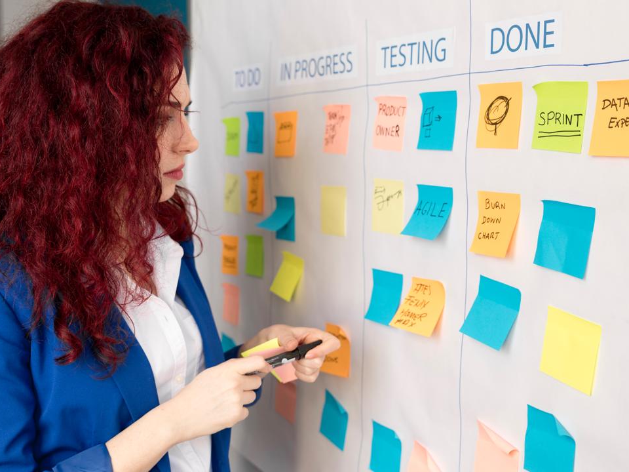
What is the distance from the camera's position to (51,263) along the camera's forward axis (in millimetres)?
903

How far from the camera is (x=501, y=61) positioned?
82 cm

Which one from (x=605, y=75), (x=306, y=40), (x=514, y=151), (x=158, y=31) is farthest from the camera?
(x=306, y=40)

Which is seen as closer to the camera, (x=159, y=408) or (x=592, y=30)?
(x=592, y=30)

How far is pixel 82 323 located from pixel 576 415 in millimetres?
642

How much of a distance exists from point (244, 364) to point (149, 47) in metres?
0.48

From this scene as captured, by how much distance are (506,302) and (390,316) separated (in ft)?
0.83

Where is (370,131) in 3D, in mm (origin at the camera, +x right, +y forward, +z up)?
(91, 1070, 170)

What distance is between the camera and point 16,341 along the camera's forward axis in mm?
873

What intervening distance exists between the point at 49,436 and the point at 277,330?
1.37 feet

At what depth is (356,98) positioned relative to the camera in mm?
1092

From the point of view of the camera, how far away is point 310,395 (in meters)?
1.30

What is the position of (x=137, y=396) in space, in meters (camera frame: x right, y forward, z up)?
(-0.25, 0.94, -0.23)

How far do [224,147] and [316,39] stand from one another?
0.45 metres

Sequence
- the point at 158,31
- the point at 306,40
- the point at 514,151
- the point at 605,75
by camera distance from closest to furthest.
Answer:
the point at 605,75 < the point at 514,151 < the point at 158,31 < the point at 306,40

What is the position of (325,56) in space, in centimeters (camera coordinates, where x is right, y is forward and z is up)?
(2, 116, 31)

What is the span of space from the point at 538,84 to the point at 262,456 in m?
1.05

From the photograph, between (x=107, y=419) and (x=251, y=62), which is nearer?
(x=107, y=419)

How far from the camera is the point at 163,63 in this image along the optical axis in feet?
3.15

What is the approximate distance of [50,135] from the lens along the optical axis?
91cm

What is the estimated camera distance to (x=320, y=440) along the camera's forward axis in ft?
4.16

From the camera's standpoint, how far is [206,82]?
5.24 feet

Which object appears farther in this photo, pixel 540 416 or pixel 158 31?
pixel 158 31
